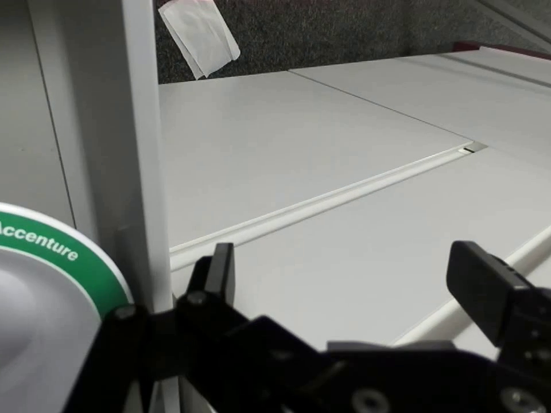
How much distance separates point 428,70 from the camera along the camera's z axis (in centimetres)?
118.0

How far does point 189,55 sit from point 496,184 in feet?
2.406

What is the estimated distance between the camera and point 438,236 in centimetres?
44.7

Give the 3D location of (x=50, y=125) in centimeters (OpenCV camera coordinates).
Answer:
(-11.8, -4.2, 20.1)

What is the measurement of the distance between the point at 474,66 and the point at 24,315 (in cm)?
141.5

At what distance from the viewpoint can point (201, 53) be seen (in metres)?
0.971

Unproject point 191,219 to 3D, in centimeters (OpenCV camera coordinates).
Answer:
(-9.1, 1.5, 42.2)

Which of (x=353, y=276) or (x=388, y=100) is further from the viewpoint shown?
(x=388, y=100)

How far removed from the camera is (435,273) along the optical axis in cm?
39.5

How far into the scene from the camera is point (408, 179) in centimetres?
56.0

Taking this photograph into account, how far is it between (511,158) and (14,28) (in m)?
0.697

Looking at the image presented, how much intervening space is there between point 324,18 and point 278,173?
0.835 metres

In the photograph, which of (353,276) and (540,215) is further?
(540,215)

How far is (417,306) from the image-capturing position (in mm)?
354

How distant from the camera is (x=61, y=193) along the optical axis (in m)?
0.222

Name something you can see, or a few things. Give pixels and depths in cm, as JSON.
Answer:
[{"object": "side wall", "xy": [147, 149], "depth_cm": 16.8}]

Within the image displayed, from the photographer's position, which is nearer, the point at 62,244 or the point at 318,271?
the point at 62,244

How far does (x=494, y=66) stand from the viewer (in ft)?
4.301
